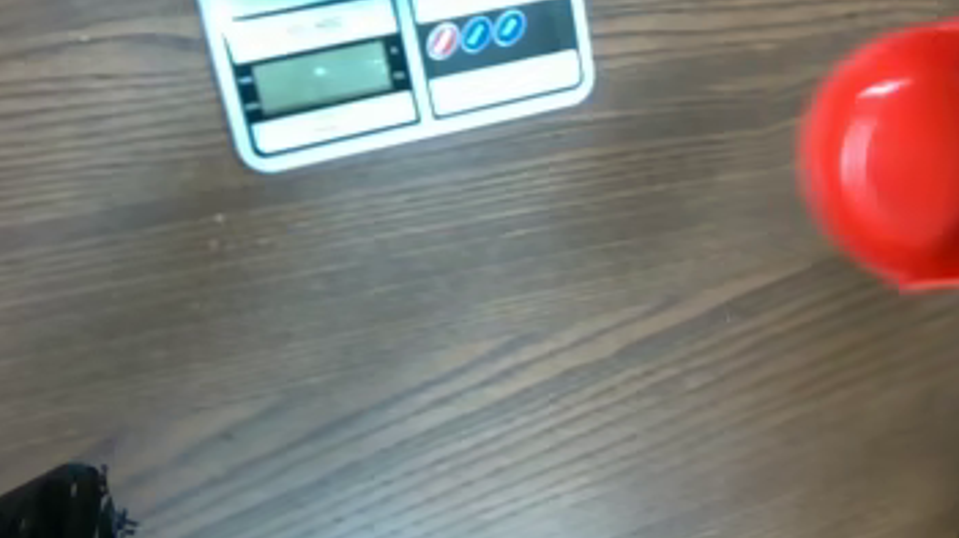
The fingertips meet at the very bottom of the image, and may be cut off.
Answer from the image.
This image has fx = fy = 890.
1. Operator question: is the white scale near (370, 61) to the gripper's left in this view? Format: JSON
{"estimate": true}
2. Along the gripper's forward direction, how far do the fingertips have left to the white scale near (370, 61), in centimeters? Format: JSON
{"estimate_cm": 27.7}
